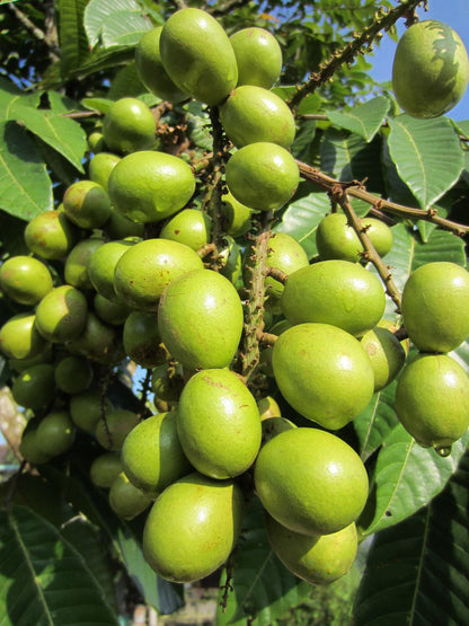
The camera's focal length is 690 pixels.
- is the green fruit near 310,481 over 19 millimeters wide
- yes
- Tell me how wide the green leaf near 425,156 is. Report lengths in millimeters. Answer in a sentence.
- The width across the green leaf near 425,156 works out to 49 millimeters.
- distance the green leaf near 425,156 and the green fruit near 310,481
Report lengths in millimeters. Answer in a sentence.
- The estimated distance from the green fruit near 310,481 to the green leaf near 425,156 is 240 millimeters.
